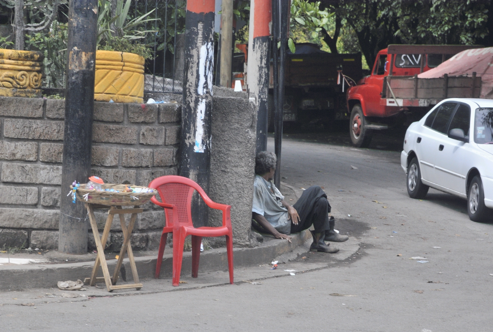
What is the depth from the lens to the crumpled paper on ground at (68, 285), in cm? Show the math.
Edges: (57, 286), (83, 284)
Actual span across the line of sight ~ 19.9 cm
Span in the image = sqrt((83 - 57)**2 + (286 - 284)**2) = 26 px
Focal length ~ 1220 px
Depth = focal length * actual span / span in the image = 1220 * 19.9 / 26 = 933.8 cm
